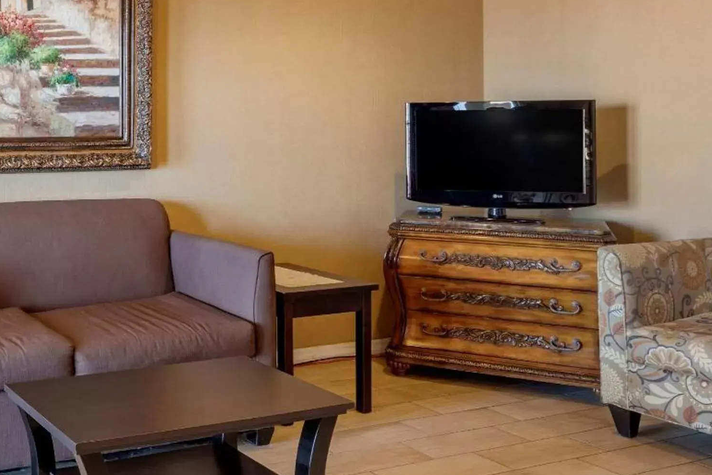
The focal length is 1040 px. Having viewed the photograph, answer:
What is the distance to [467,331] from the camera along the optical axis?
15.6 feet

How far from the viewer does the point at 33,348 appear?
3.35m

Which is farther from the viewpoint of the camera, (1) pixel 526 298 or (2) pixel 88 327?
(1) pixel 526 298

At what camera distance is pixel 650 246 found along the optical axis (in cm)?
406

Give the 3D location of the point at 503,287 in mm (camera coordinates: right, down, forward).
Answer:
(636, 217, 4655)

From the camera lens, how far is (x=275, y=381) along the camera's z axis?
3.03m

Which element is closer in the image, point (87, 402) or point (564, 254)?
point (87, 402)

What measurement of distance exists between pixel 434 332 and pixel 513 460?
1.11 meters

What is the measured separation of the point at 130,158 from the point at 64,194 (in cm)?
33

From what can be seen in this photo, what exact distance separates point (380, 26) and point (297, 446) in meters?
2.59

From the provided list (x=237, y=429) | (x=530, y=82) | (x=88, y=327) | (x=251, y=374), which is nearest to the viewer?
(x=237, y=429)

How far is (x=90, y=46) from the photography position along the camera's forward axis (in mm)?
4376

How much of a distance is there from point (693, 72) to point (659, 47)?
0.68ft

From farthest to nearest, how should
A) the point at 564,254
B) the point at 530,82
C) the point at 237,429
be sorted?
the point at 530,82 > the point at 564,254 > the point at 237,429

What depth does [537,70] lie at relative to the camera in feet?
17.4

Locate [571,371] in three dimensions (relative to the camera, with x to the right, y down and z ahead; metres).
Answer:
(0.90, 0.56, 4.55)

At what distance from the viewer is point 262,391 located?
2910 millimetres

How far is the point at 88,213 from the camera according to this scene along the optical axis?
426 centimetres

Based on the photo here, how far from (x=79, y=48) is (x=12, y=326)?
4.54 ft

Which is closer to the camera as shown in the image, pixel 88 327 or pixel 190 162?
pixel 88 327

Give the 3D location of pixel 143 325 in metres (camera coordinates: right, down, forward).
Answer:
(-0.77, 0.32, 3.71)

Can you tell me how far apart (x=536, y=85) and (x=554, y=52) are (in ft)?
0.62

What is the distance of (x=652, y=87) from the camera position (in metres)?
4.78
